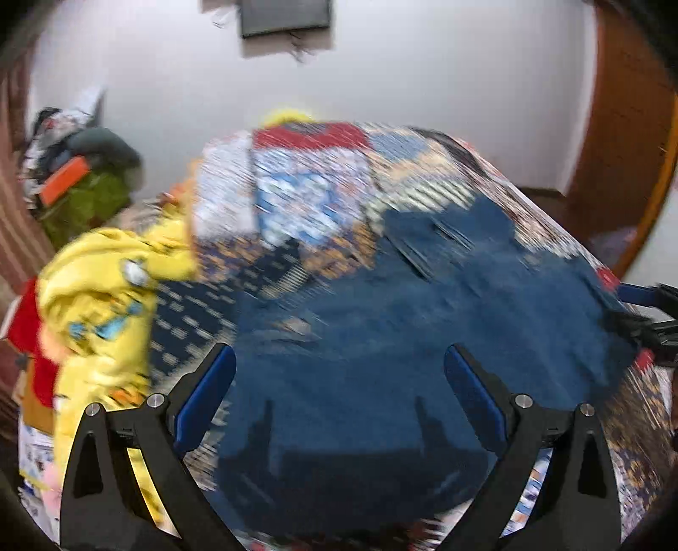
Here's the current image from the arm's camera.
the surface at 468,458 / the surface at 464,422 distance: 30mm
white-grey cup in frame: No
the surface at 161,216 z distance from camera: 374mm
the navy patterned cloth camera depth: 272mm
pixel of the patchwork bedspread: 305,190
